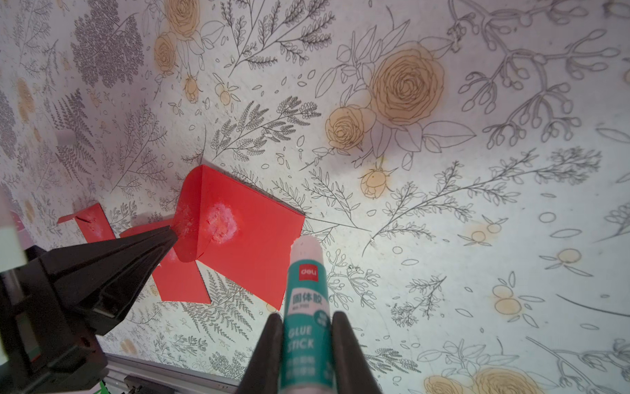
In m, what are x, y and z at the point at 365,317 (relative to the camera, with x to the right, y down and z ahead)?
(0.042, 0.095, 0.198)

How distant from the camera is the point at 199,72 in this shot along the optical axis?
0.633 feet

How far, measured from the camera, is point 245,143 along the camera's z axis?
195mm

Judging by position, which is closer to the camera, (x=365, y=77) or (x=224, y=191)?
(x=365, y=77)

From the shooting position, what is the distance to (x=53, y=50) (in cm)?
27.3

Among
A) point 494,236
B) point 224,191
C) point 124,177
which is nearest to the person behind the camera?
point 494,236

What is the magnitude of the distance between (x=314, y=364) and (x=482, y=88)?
0.470 feet

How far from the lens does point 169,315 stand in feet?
1.144

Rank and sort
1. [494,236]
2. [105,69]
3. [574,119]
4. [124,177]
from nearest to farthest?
[574,119]
[494,236]
[105,69]
[124,177]

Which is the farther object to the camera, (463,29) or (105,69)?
(105,69)

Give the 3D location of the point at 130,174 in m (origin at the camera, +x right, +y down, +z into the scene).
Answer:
(-0.232, -0.026, 0.281)

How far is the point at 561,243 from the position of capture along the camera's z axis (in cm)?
13.0

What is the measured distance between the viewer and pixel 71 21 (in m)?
0.243

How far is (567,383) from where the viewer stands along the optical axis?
0.492ft

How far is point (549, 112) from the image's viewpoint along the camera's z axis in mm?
117

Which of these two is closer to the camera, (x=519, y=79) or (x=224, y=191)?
(x=519, y=79)

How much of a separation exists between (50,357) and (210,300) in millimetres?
171

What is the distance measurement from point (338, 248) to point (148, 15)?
25.2cm

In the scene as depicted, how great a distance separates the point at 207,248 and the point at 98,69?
22.3 centimetres

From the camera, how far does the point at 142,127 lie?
0.801 feet

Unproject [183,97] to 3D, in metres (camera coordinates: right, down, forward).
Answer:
(-0.123, -0.086, 0.208)

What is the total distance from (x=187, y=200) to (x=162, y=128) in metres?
0.074

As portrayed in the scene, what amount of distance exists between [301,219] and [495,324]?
148 millimetres
